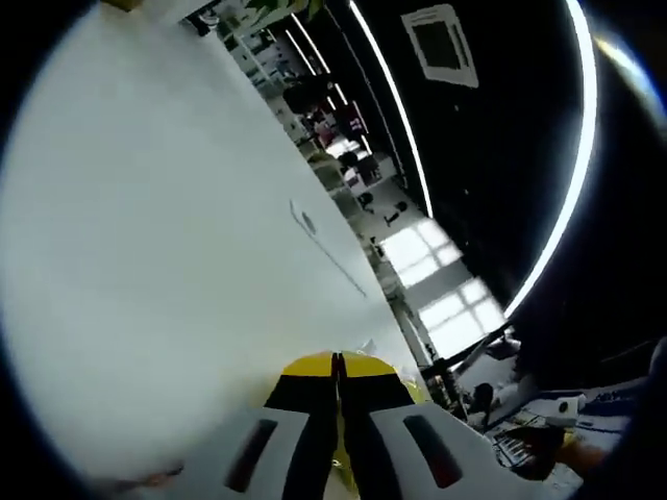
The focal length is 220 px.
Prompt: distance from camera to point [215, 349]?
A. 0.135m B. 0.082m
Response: B.

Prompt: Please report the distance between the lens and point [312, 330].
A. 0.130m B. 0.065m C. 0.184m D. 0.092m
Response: C.

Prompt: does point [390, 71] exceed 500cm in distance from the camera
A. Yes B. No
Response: B.

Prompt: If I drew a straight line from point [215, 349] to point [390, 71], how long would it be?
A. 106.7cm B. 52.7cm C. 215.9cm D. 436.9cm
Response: D.

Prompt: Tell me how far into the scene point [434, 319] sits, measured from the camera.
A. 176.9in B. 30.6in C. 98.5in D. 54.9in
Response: A.

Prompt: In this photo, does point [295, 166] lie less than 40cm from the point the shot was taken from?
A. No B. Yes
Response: A.

